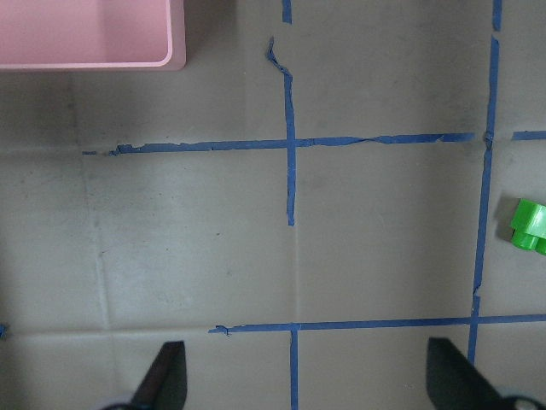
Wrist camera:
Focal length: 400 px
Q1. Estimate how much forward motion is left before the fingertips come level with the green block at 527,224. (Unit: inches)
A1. Around 12.2 inches to go.

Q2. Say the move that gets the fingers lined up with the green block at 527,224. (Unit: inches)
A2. 11.2 inches to the right and 0.0 inches up should do it.

